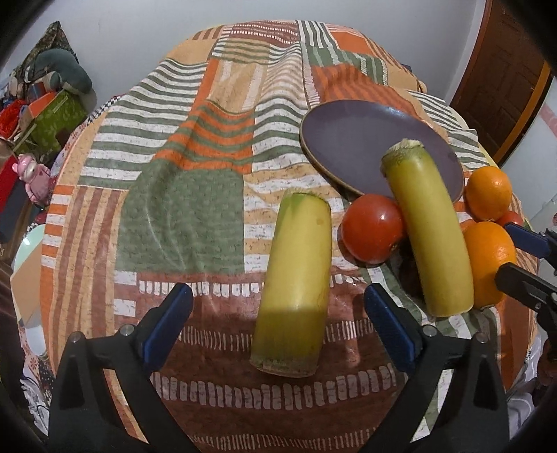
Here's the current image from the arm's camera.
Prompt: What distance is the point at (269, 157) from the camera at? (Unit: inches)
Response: I'd say 7.7 inches.

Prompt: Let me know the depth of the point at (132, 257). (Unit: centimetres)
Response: Depth: 13.2 centimetres.

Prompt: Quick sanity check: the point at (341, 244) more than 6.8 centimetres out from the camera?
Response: yes

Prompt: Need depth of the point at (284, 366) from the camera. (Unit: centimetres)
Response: Its depth is about 8.4 centimetres.

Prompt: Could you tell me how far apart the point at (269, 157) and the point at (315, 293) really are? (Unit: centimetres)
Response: roughly 13.8 centimetres

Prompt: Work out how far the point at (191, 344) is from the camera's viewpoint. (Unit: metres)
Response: I'd say 0.108 metres.

